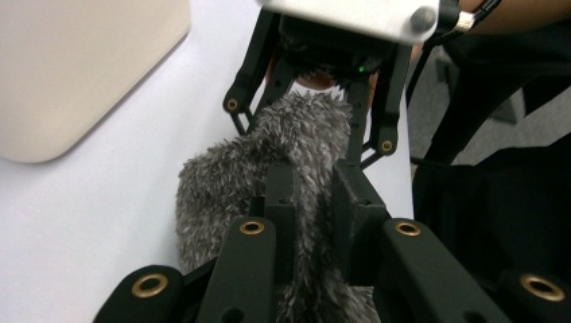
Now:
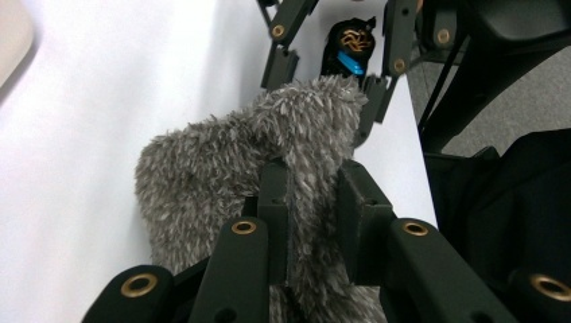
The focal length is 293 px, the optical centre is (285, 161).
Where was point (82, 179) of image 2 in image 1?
[204, 99]
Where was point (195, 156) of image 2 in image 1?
moved
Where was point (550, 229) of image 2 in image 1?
[502, 193]
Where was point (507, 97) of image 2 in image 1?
hidden
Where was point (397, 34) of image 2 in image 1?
moved
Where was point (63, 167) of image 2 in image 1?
[195, 92]
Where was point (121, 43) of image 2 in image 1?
[232, 37]
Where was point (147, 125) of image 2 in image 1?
hidden
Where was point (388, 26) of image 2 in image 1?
moved
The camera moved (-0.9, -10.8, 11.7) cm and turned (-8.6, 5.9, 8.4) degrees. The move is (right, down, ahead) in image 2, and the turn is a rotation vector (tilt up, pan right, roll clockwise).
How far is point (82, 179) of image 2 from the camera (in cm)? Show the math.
Same point in image 1: (204, 99)
Lens distortion: small
Without the rotation = (204, 99) rotated by (8.6, -5.9, -8.4) degrees = (154, 64)
Parallax in y = 64 - 179 = -115 px
Pixels from centre = 64 - 161 = -97 px
Depth = (focal length · move down - pixels from centre · move ahead) / parallax = (293 · (-10.8) - (-97) · 11.7) / (-115) = (-3164.4 - (-1134.9)) / (-115) = -2029.5 / (-115) = 17.6 cm
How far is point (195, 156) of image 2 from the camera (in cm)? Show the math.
Same point in image 1: it moved, so can't triangulate
Depth ≈ 10.9 cm
